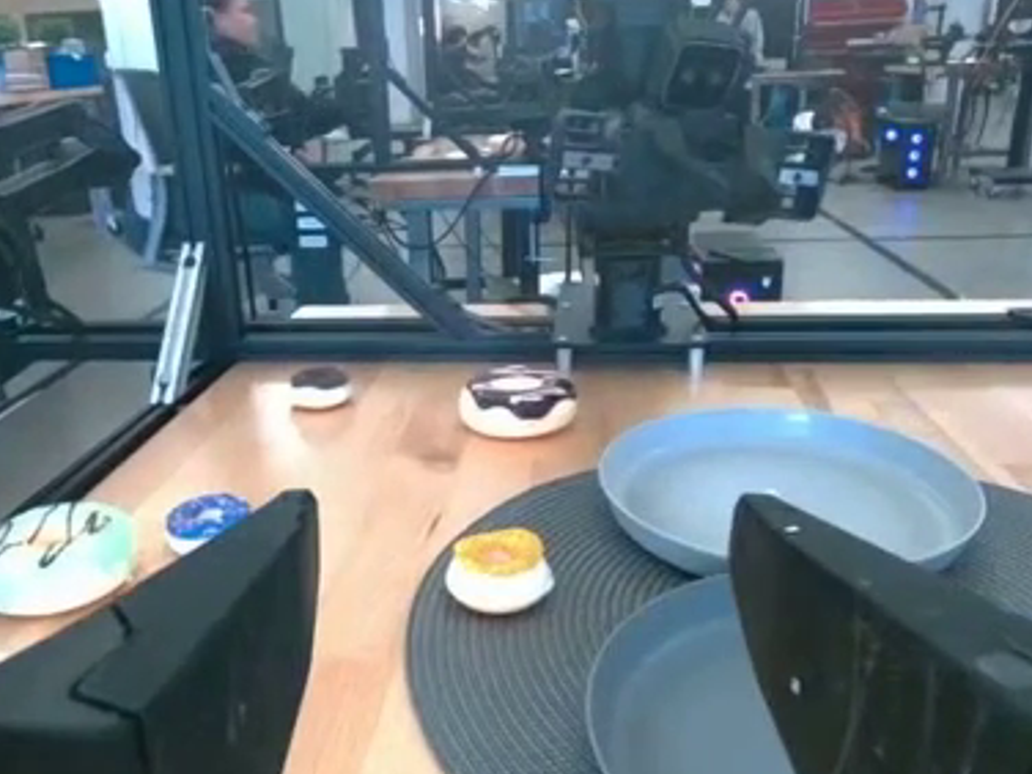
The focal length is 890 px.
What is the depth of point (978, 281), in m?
3.098
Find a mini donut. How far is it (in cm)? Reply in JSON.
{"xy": [514, 399], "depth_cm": 62.5}
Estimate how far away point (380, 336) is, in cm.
79.0
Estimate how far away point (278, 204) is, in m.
0.823
